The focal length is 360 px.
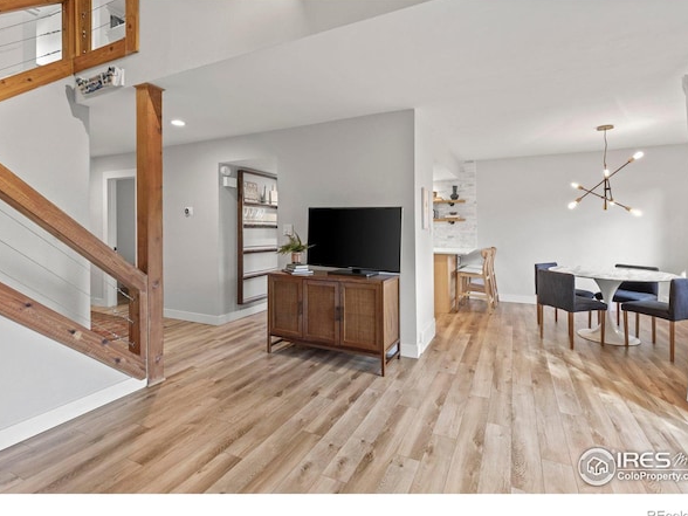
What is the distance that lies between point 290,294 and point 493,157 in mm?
4512

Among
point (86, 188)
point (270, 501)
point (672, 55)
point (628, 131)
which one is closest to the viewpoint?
point (270, 501)

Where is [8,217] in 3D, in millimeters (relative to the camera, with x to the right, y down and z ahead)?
(-2417, -296, 2597)

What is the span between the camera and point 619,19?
206cm

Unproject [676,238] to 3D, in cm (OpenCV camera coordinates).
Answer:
(498, -30, 528)

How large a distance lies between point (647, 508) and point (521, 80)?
2.88 meters

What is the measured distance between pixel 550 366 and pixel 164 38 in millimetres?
4325

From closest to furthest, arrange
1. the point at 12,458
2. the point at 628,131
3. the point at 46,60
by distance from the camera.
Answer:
1. the point at 12,458
2. the point at 46,60
3. the point at 628,131

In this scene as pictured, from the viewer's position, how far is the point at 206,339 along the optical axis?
4.18m

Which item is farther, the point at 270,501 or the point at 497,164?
the point at 497,164

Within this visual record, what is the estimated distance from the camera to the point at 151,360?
2.96 metres

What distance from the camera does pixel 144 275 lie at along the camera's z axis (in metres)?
2.88

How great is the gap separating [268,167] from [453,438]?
4.43 m

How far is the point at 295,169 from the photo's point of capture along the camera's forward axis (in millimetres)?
4168

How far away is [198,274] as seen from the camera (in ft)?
16.3

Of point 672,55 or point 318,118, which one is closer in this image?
point 672,55

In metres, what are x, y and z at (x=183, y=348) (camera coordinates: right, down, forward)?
(-1.75, 0.98, 3.90)

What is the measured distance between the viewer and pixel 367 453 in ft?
6.70

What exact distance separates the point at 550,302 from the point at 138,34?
4776 millimetres

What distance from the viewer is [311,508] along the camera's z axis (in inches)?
64.5

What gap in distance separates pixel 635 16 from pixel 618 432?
2494 millimetres

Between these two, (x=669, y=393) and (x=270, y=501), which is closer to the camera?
(x=270, y=501)

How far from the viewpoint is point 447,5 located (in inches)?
76.3
